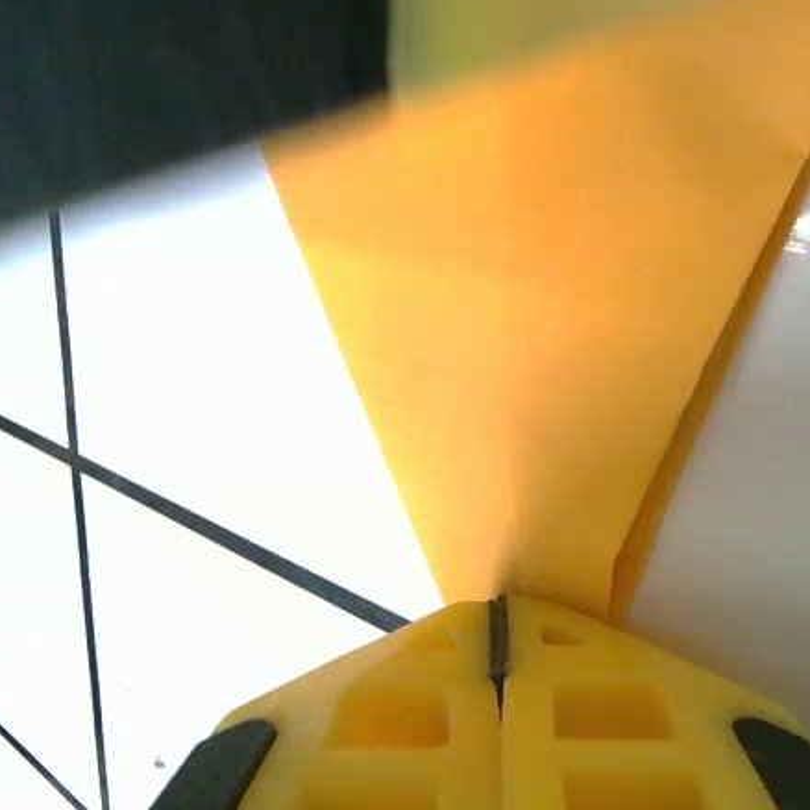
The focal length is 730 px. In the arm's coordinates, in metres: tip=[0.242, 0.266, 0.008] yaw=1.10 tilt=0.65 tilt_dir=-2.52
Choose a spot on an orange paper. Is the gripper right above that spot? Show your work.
Orange paper: pixel (533, 241)
Going straight down, the gripper lands at: (511, 635)
Error right in the image ≈ 0.008 m
Error up in the image ≈ 0.050 m
Image right, in the arm's axes = (cos(yaw), sin(yaw)) = (cos(1.10), sin(1.10)) = (0.454, 0.891)
Image up, in the arm's axes = (-sin(yaw), cos(yaw)) = (-0.891, 0.454)
Move = error right × image right + error up × image up = 0.008 × (0.454, 0.891) + 0.050 × (-0.891, 0.454) = (-0.041, 0.030) m
New position = tip + move = (0.242, 0.266) + (-0.041, 0.030) = (0.201, 0.296) m
Distance to move = √((-0.041)² + 0.030²) = 0.051 m
Lined up (within 0.02 m)? 0.051 ≥ 0.02, so no
